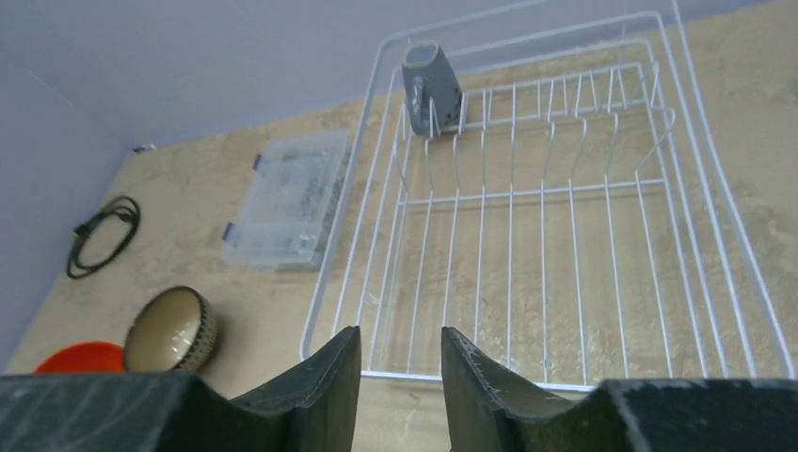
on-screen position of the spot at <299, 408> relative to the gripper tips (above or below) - Below.
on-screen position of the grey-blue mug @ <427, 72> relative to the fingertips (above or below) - Above.
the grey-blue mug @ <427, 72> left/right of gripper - Right.
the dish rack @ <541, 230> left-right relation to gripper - Right.
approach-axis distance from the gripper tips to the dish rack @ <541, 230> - 9 inches.
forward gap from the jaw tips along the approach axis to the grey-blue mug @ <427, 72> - 15 inches.
